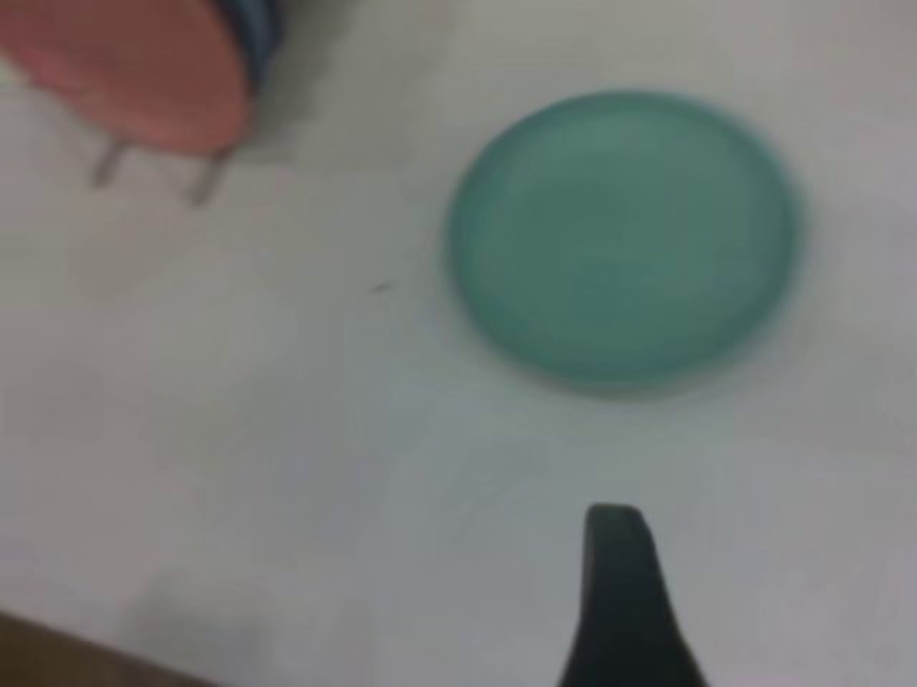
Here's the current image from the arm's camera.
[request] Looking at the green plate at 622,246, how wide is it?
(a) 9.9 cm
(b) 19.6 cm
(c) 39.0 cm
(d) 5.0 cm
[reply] (b)
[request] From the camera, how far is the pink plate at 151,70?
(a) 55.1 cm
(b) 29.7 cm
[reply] (a)
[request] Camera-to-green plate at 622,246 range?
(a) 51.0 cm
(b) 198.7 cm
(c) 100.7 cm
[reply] (a)
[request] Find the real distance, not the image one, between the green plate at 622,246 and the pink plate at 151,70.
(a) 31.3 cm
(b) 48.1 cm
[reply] (a)
